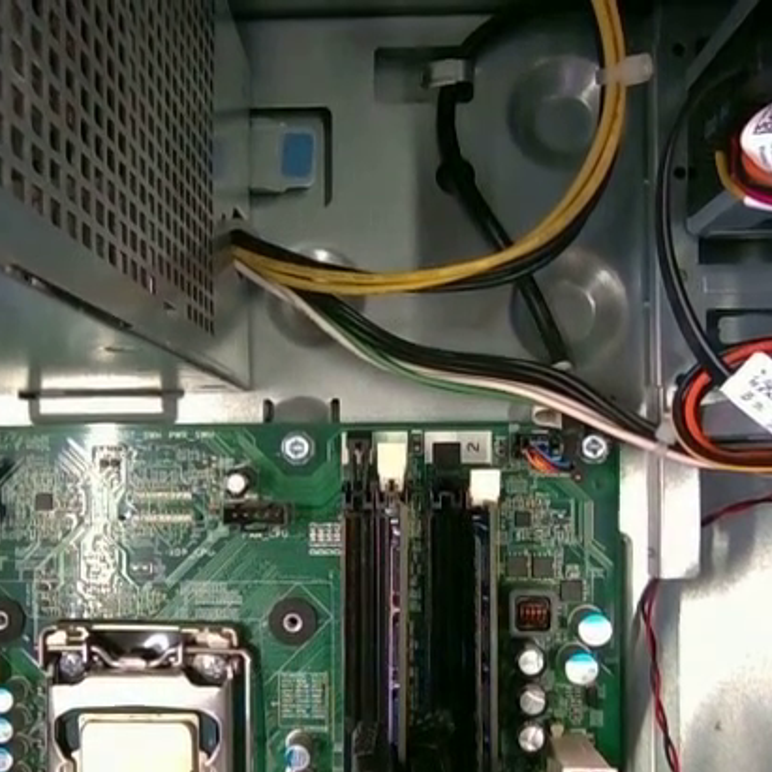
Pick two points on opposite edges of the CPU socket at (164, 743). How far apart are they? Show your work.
Physical span ≈ 5.0 cm
Endpoints: (48, 749), (252, 740)
Span in the image = sqrt((252 - 48)^2 + (749 - 740)^2) = 204 px
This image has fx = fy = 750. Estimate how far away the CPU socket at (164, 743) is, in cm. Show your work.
Depth = focal length * physical span / span in the image = 750 * 5.0 / 204 = 18.4 cm
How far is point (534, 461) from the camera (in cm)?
18.2
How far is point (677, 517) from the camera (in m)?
0.186
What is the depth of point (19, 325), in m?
0.099
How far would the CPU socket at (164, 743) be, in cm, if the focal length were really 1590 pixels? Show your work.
Depth = focal length * physical span / span in the image = 1590 * 5.0 / 204 = 39.0 cm
